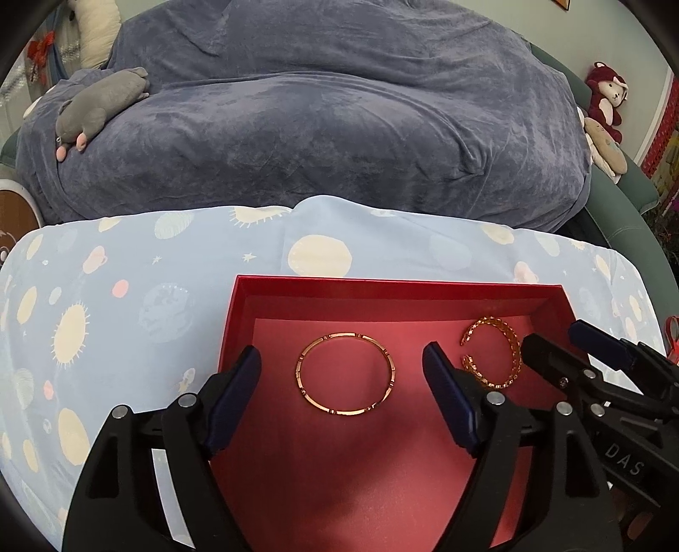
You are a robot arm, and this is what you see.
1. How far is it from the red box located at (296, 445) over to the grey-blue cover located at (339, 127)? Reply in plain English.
Straight line: 60.7 centimeters.
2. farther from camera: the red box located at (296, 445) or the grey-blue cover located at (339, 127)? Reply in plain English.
The grey-blue cover, I'd say.
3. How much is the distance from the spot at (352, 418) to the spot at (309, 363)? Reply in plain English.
Roughly 4.4 centimeters in a straight line.
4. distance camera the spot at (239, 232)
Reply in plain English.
The camera is 21.2 centimeters from the spot at (239, 232).
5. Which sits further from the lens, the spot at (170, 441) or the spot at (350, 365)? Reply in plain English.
The more distant is the spot at (350, 365).
